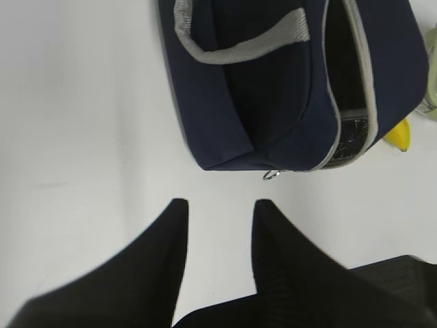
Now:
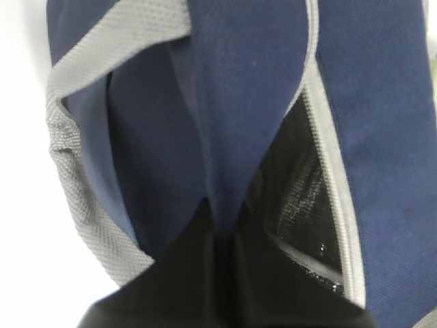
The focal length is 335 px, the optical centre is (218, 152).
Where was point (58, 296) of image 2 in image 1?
[152, 143]
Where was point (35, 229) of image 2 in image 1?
[142, 84]
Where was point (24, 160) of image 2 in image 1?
[140, 32]
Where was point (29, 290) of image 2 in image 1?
[132, 133]
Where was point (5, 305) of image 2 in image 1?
[113, 142]
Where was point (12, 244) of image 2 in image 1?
[125, 94]
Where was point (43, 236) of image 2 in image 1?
[146, 92]
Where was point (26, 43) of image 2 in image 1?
out of view
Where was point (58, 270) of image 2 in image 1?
[154, 121]
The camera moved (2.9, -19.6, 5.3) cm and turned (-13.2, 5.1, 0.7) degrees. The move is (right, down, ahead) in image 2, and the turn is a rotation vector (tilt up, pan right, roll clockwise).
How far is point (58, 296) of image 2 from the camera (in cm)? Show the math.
In image 1: (152, 143)
Lens distortion: small
Corrected for the turn = (152, 143) rotated by (13.2, -5.1, -0.7) degrees = (117, 64)
Disparity in y = 64 − 296 = -232 px
Pixels from centre = 64 − 152 = -88 px
Depth = (focal length × move down − pixels from centre × move ahead) / disparity = (335 × (-19.6) − (-88) × 5.3) / (-232) = (-6566 − (-466.4)) / (-232) = -6099.6 / (-232) = 26.3 cm
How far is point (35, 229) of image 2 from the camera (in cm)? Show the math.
In image 1: (142, 84)
Lens distortion: small
Corrected for the turn = (142, 84) rotated by (13.2, -5.1, -0.7) degrees = (101, -4)
Disparity in y = -4 − 229 = -233 px
Pixels from centre = -4 − 152 = -156 px
Depth = (focal length × move down − pixels from centre × move ahead) / disparity = (335 × (-19.6) − (-156) × 5.3) / (-233) = (-6566 − (-826.8)) / (-233) = -5739.2 / (-233) = 24.6 cm
